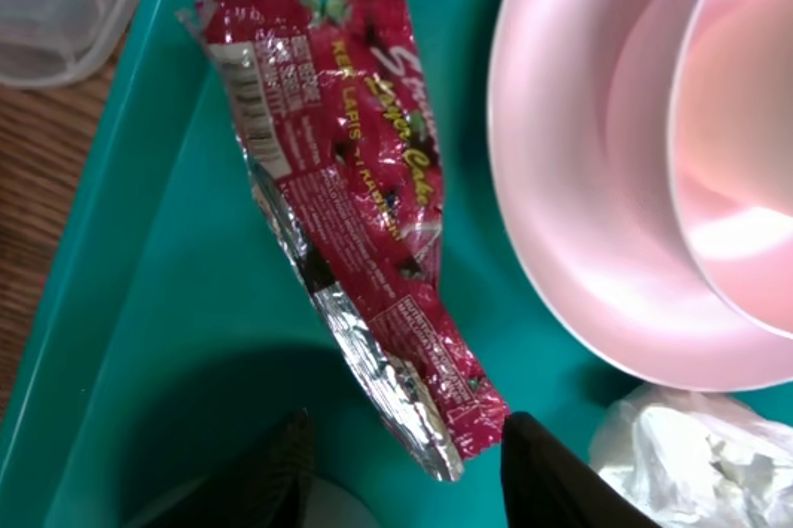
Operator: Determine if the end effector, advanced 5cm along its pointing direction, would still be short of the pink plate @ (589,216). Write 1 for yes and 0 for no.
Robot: 1
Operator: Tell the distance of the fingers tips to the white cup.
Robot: 10.5cm
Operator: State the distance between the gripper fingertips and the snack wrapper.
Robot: 9.0cm
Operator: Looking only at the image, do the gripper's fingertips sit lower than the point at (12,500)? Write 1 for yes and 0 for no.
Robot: 0
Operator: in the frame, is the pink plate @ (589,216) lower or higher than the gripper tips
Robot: higher
